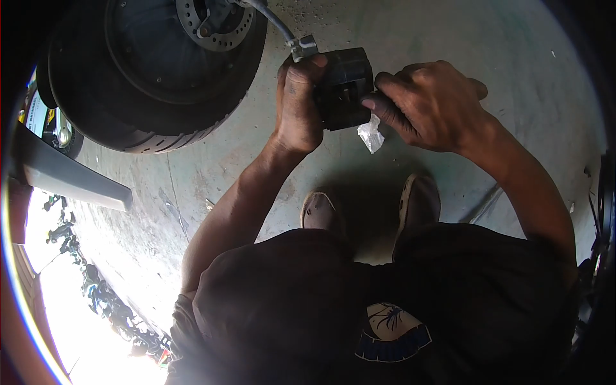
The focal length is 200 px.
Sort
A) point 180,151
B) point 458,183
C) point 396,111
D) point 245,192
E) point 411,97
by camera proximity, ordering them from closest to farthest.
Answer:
point 411,97 < point 396,111 < point 245,192 < point 458,183 < point 180,151

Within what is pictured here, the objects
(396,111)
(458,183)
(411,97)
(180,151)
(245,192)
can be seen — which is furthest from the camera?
(180,151)

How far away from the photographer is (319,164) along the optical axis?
0.47 meters

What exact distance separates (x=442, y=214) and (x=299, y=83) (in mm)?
476

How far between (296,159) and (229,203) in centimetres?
8.6

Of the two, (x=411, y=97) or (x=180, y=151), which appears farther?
(x=180, y=151)

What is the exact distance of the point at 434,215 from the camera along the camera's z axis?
39.3cm

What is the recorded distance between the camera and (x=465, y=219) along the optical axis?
407mm

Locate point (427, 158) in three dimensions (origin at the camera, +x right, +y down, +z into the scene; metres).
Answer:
(0.268, -0.092, 0.394)

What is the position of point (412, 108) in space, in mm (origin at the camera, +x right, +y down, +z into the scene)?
(80, -72, 132)

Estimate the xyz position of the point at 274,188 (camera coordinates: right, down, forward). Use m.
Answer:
(-0.041, -0.011, 0.220)

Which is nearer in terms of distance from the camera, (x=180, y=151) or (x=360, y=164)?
(x=360, y=164)

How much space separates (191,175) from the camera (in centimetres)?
55.6

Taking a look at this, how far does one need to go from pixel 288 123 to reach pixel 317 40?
0.35 metres

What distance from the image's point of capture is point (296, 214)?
53.2 cm

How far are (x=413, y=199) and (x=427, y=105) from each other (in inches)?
12.32

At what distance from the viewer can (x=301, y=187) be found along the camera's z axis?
1.624 ft

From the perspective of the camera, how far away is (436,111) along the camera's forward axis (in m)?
0.12

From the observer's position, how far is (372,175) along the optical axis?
1.458 feet

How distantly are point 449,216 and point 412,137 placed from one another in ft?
1.28

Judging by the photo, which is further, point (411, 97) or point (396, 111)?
point (396, 111)

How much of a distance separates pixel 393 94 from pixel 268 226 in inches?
19.27

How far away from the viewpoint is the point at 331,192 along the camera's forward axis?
454mm
